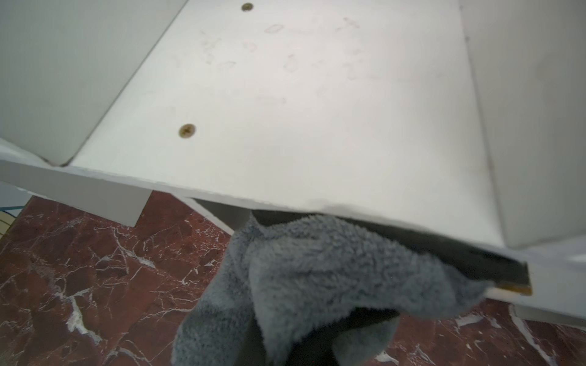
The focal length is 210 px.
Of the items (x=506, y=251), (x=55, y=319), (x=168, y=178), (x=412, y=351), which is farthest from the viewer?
(x=55, y=319)

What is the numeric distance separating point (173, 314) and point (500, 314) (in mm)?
427

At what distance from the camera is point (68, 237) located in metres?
0.356

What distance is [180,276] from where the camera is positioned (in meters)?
0.310

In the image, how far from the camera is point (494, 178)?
7.6cm

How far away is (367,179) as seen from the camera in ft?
0.262

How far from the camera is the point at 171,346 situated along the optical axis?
10.79 inches

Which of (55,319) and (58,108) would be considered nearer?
(58,108)

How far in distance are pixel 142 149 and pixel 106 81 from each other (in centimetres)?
4.4

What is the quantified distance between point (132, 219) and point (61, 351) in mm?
180

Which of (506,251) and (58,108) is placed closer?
(506,251)

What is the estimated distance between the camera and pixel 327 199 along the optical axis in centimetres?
7.7

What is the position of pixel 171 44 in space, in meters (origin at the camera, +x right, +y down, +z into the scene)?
(-0.072, -0.078, 0.127)

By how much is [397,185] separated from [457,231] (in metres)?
0.023

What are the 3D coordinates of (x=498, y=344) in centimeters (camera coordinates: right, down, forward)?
(25.1, 18.2, 24.4)

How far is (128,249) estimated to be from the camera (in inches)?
13.24

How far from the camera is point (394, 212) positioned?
73 mm

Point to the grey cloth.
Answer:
[317,269]
